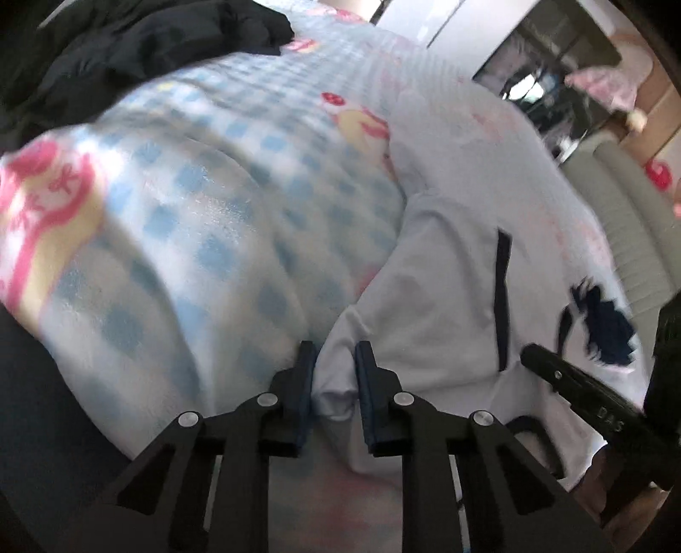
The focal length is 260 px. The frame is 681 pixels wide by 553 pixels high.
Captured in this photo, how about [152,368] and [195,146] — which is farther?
[195,146]

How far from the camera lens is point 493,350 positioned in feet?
0.48

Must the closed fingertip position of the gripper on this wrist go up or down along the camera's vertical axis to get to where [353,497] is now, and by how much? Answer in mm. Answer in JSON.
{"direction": "down", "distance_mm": 70}

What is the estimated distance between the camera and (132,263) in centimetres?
8.7

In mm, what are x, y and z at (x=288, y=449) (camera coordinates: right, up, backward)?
(-13, -48, -64)

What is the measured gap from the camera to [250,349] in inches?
3.86

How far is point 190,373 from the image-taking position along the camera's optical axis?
0.282ft

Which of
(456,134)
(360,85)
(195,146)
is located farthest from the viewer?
(456,134)

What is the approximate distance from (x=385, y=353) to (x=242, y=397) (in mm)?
70

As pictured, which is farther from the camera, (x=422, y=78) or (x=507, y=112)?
(x=507, y=112)

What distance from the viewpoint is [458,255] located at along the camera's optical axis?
0.16 meters

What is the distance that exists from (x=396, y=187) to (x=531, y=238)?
0.30 metres

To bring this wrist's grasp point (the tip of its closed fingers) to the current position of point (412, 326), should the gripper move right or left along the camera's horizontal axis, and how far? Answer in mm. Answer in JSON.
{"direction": "right", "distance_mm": 41}

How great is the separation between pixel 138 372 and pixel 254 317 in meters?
0.05

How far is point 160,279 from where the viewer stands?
9.1cm

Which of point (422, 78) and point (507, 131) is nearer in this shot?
point (422, 78)

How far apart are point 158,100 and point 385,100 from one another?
32.6 cm

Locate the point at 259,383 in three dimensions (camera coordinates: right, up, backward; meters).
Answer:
(-0.030, -0.040, -0.096)

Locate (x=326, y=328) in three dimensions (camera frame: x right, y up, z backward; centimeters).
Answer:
(-0.4, -2.2, -12.4)

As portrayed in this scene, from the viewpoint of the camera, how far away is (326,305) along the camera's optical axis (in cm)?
12.9

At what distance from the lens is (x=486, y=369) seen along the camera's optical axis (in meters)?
0.14

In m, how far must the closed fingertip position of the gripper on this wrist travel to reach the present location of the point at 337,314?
0.02

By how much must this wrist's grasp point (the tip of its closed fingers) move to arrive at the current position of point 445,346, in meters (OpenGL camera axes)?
(0.062, -0.001, -0.005)

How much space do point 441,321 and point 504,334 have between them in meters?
0.06

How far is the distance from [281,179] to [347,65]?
416 mm

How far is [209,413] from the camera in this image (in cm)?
8.4

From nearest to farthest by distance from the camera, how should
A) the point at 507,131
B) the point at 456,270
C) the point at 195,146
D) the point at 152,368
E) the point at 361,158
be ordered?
1. the point at 152,368
2. the point at 195,146
3. the point at 456,270
4. the point at 361,158
5. the point at 507,131
